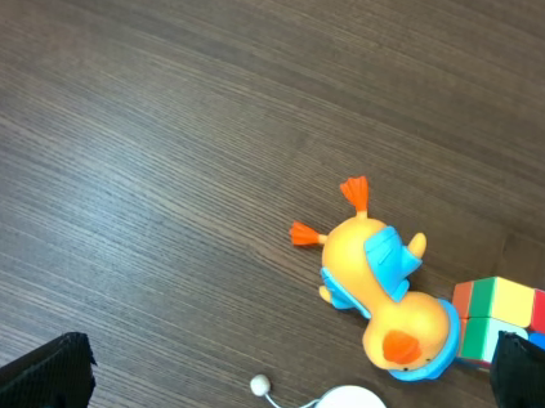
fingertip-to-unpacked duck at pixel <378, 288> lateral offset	48 millimetres to the right
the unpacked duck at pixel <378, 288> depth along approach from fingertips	121 millimetres
